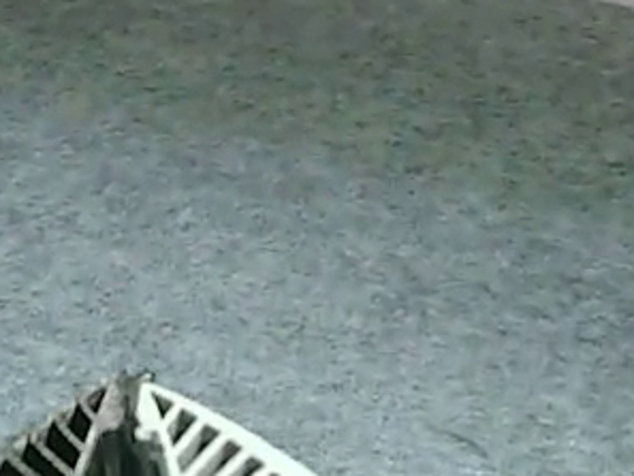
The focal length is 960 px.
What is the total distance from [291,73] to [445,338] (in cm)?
15.2

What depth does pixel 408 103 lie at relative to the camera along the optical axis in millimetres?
384

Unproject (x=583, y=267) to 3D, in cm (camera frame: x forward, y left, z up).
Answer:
(31.6, -8.2, -0.9)

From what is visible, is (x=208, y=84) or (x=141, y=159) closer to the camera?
(x=141, y=159)

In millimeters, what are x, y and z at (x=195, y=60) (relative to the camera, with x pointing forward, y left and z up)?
(401, 51, 74)

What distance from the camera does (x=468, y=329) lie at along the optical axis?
0.292 m

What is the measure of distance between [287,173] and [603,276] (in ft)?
0.355

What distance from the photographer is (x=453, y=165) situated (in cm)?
35.5

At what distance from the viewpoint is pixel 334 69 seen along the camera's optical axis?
400 mm

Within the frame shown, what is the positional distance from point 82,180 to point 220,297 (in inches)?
3.05

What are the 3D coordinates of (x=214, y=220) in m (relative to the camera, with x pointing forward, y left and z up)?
(0.323, 0.034, 0.006)

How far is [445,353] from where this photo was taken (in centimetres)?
28.4

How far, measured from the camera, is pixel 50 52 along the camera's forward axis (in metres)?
0.401

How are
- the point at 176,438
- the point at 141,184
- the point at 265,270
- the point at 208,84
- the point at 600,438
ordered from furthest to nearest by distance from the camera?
the point at 208,84
the point at 141,184
the point at 265,270
the point at 600,438
the point at 176,438

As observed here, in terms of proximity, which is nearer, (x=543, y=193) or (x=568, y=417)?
(x=568, y=417)

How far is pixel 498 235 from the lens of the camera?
32.6cm

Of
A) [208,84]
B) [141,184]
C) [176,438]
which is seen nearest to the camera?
[176,438]

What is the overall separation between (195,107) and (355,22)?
0.312ft

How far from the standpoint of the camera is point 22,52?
1.311 ft

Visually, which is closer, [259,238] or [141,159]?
[259,238]

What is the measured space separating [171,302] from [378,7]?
205mm

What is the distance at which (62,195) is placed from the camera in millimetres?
328
